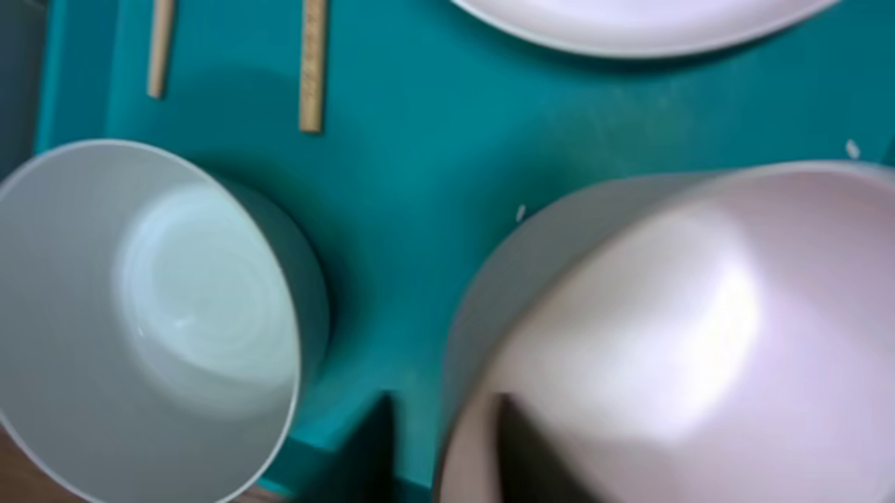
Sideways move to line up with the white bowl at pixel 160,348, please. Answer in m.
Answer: left: 0.118 metres
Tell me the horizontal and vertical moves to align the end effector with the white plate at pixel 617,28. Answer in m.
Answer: right: 0.053 metres and up: 0.076 metres
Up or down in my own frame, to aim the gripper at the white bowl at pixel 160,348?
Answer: down
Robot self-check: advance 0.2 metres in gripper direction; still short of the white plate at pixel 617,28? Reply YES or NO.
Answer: NO
